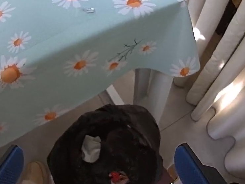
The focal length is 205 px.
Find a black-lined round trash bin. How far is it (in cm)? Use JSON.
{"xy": [104, 169], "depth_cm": 55.6}
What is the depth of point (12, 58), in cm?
25.2
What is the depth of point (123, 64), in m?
0.358
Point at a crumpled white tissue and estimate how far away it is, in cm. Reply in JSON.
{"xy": [91, 148], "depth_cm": 56.0}
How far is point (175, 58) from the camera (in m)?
0.368
